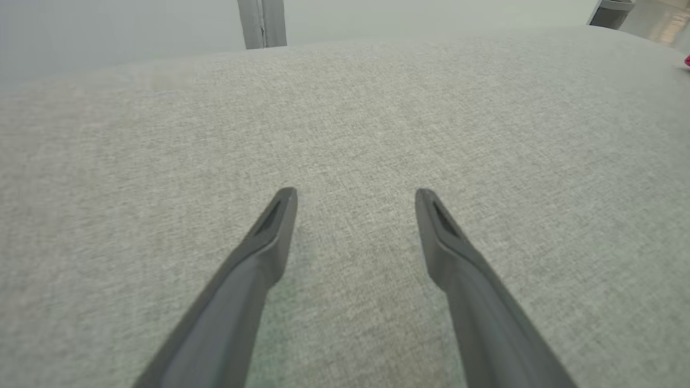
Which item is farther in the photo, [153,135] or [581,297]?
[153,135]

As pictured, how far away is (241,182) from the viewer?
0.436 ft

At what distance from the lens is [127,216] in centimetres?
11.8

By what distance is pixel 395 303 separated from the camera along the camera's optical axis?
0.331 ft

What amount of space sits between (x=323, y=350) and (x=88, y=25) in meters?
0.56

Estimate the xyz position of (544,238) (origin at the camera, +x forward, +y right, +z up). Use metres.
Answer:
(0.122, 0.083, -0.019)

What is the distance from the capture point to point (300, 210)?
0.12 meters

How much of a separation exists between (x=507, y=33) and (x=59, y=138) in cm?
42.0

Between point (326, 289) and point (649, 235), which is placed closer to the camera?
point (326, 289)

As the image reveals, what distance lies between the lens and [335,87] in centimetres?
19.8

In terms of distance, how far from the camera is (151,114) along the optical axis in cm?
16.7

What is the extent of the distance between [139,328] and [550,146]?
206mm

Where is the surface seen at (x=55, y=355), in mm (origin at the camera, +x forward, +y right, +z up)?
(84, -86, -48)

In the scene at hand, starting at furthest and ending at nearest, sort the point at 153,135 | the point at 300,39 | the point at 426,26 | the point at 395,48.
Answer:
1. the point at 426,26
2. the point at 300,39
3. the point at 395,48
4. the point at 153,135

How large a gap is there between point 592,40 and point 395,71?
0.983 feet

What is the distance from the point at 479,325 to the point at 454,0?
29.53 inches

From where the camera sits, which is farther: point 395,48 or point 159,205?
point 395,48

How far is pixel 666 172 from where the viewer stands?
6.17 inches

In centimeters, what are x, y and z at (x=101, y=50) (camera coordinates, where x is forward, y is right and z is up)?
(42.8, -37.1, 21.8)

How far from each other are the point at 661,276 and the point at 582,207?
1.53 inches

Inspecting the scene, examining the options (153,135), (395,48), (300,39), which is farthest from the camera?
(300,39)

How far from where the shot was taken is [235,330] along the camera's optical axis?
6.5 centimetres

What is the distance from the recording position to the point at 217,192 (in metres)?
0.13
